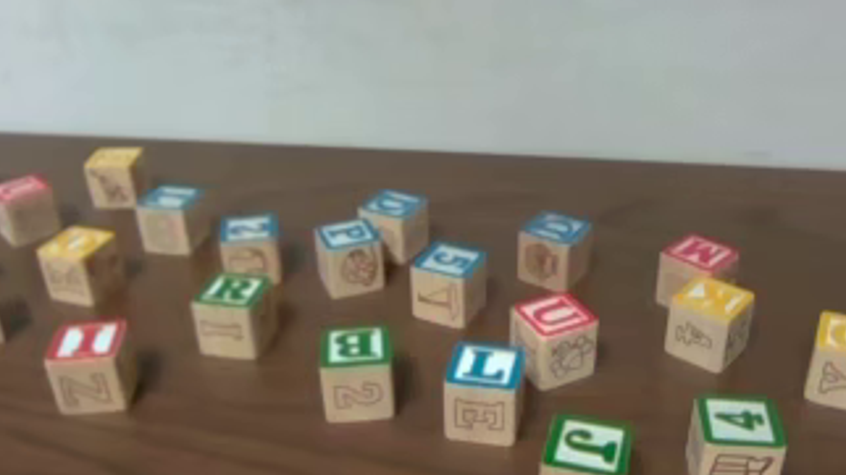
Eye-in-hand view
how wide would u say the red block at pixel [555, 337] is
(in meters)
Probably around 0.040 meters.
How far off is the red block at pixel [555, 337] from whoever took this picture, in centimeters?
Roughly 37.9 centimeters.
